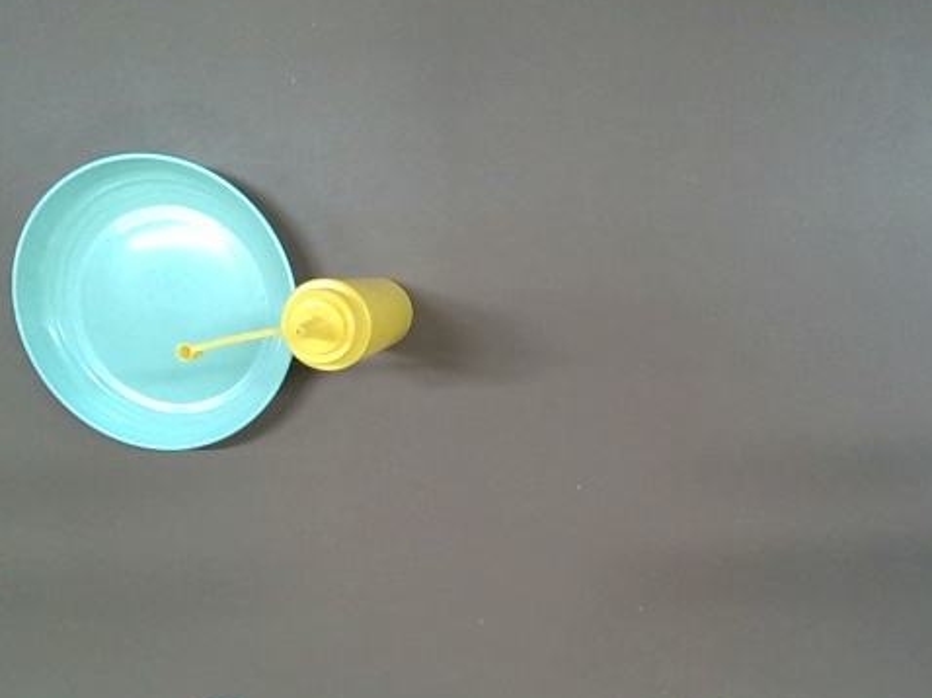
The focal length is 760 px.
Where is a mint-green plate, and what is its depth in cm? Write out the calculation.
Pixel: (149, 258)
Opposite edges: (144, 446), (159, 156)
Size in pixels = √((159 − 144)² + (446 − 156)²) = 290 px
True size ≈ 19.8 cm
Distance from the camera = focal length × true size ÷ size in pixels = 760 × 19.8 ÷ 290 = 51.9 cm
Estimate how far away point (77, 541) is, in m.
0.58
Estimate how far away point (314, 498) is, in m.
0.56
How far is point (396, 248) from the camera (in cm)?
51.8
